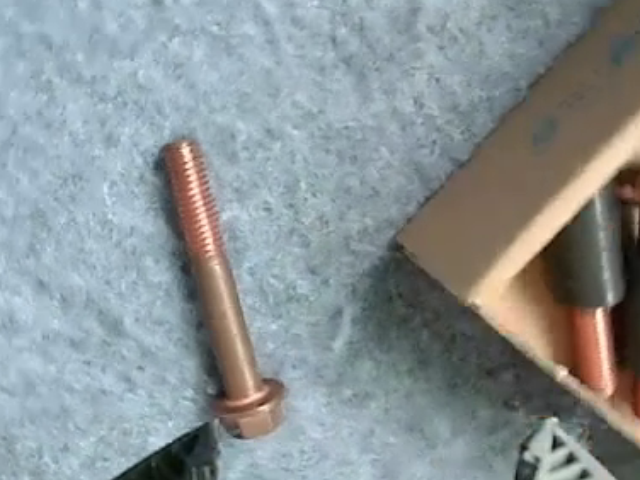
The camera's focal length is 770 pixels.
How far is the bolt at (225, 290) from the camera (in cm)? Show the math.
Real span ≈ 7.5 cm
Edge pixels: (195, 143), (256, 436)
Apparent span = √((256 - 195)² + (436 - 143)²) = 299 px
Distance = focal length × real span / apparent span = 770 × 7.5 / 299 = 19.3 cm
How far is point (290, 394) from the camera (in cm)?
20.8
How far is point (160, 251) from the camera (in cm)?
19.1
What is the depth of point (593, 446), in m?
0.223
